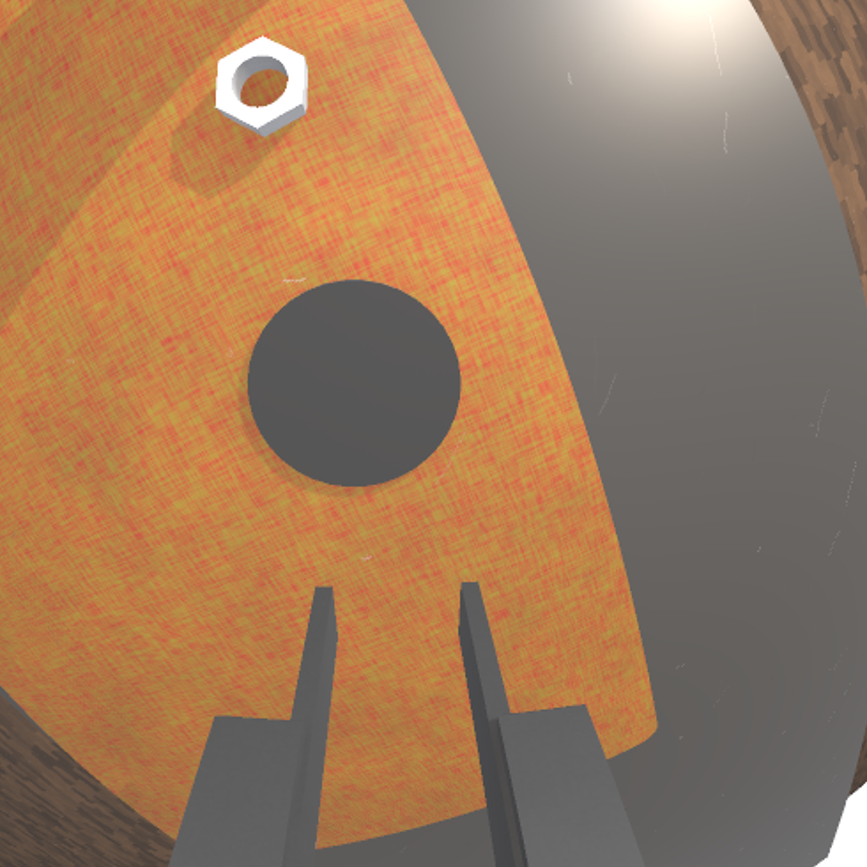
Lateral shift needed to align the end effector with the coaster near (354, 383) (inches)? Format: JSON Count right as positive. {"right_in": -0.6}
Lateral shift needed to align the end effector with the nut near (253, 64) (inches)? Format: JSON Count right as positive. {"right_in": -2.1}
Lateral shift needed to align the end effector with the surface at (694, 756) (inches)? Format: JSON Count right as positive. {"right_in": 10.0}
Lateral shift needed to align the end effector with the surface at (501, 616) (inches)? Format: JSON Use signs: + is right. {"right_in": 2.3}
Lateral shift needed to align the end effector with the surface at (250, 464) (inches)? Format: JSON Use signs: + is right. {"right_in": -2.4}
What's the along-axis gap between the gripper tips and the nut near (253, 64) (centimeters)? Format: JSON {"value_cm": 10.9}
